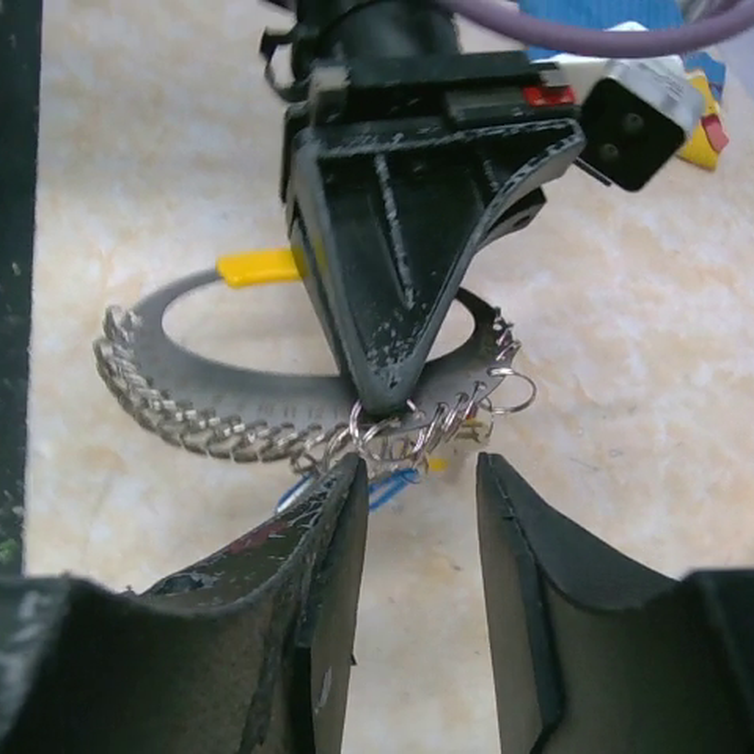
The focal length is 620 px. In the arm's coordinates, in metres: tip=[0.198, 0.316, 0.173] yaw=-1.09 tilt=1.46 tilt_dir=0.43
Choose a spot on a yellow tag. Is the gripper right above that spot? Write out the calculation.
Yellow tag: pixel (269, 266)
Spot straight below the gripper: (301, 612)
Gap right in the picture: about -0.044 m
Gap up in the picture: about 0.094 m
Picture right, in the arm's axes = (cos(yaw), sin(yaw)) = (cos(-1.09), sin(-1.09)) = (0.462, -0.887)
Picture up, in the arm's axes = (-sin(yaw), cos(yaw)) = (0.887, 0.462)
Move = gap right * picture right + gap up * picture up = -0.044 * (0.462, -0.887) + 0.094 * (0.887, 0.462) = (0.063, 0.082) m
Goal = tip + move = (0.198, 0.316) + (0.063, 0.082) = (0.261, 0.398) m
Length of the move = sqrt(0.063^2 + 0.082^2) = 0.103 m
Lined up (within 0.02 m)? 0.103 >= 0.02, so no
